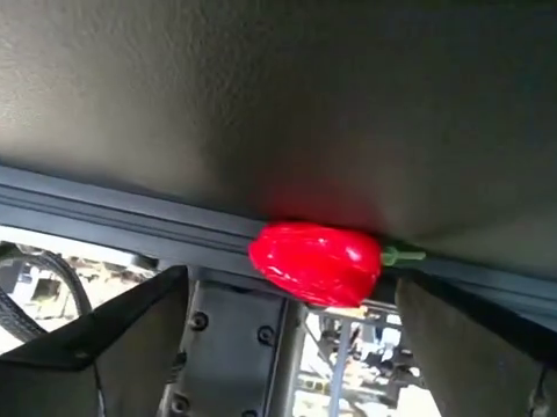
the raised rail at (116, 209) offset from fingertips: left 6.2 cm / up 1.0 cm / forward 3.2 cm
